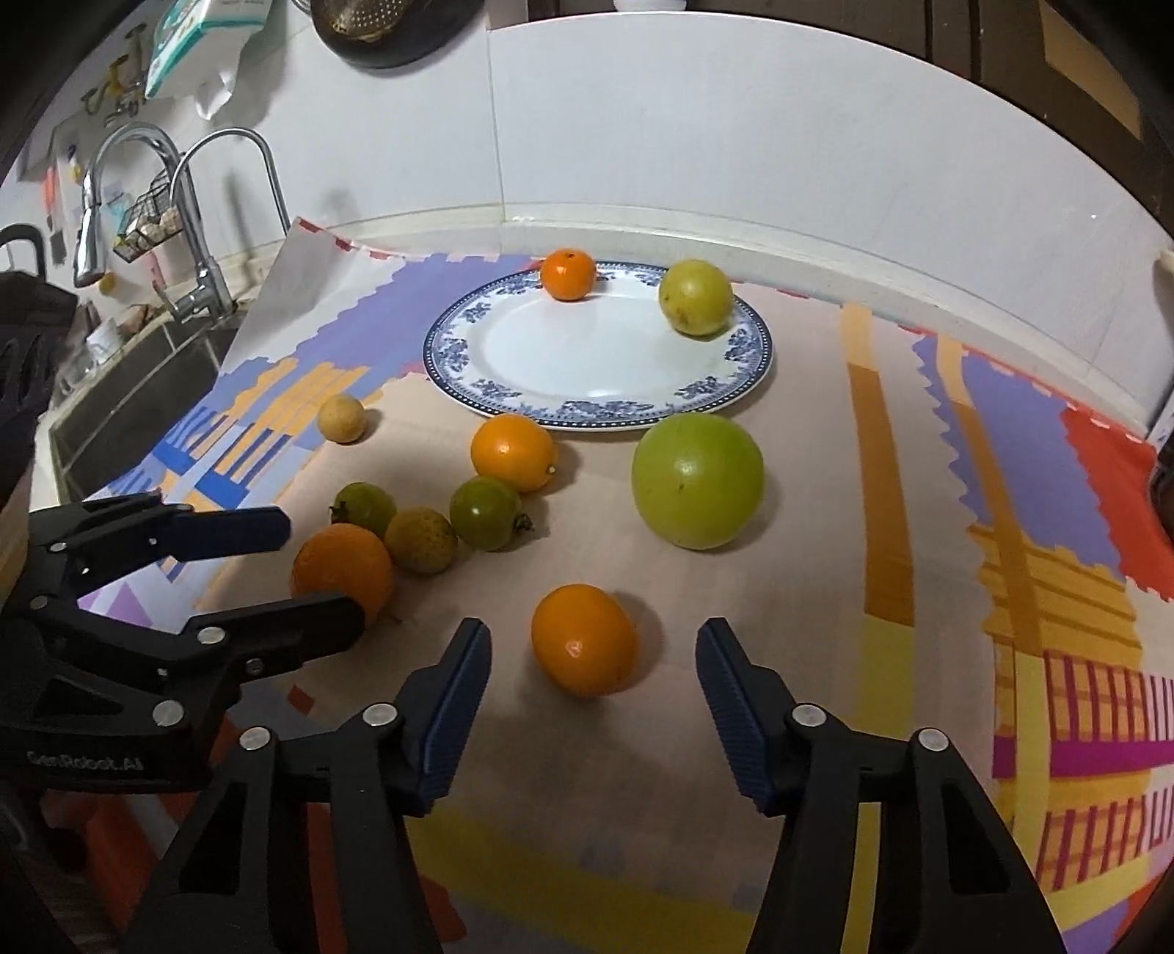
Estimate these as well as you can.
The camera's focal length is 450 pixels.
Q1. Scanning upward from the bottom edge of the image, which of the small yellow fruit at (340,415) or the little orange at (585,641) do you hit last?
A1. The small yellow fruit

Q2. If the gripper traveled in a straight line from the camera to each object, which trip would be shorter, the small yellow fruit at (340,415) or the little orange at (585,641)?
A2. The little orange

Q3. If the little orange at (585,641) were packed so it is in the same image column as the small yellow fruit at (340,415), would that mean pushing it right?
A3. No

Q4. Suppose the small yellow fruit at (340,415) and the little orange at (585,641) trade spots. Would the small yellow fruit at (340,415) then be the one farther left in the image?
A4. No

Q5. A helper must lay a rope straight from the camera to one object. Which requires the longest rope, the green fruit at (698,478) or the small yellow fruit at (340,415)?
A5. The small yellow fruit

